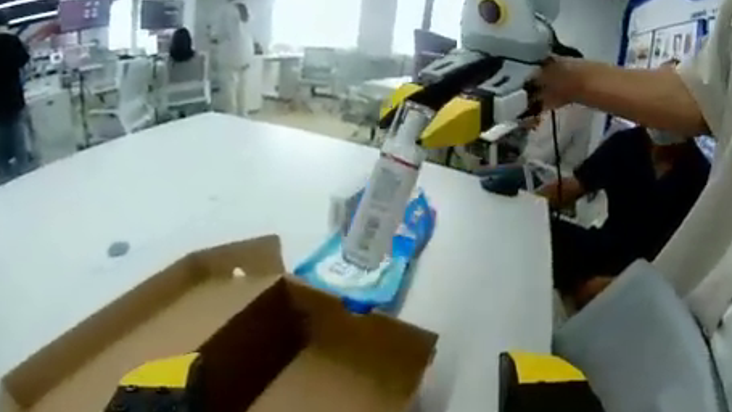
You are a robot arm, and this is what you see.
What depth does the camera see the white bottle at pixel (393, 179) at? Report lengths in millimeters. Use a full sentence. In camera coordinates, the white bottle at pixel (393, 179) has a depth of 219 millimeters.
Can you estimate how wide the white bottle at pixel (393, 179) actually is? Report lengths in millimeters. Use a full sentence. For the white bottle at pixel (393, 179), the width is 29 millimeters.
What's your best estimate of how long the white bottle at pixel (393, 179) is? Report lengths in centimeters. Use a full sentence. The object referred to as the white bottle at pixel (393, 179) is roughly 12 centimeters long.
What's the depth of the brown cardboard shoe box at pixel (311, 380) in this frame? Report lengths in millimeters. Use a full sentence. The depth of the brown cardboard shoe box at pixel (311, 380) is 303 millimeters.
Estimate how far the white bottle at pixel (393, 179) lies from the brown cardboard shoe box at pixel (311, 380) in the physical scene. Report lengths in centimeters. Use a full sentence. In the real scene, the brown cardboard shoe box at pixel (311, 380) and the white bottle at pixel (393, 179) are separated by 22 centimeters, point to point.
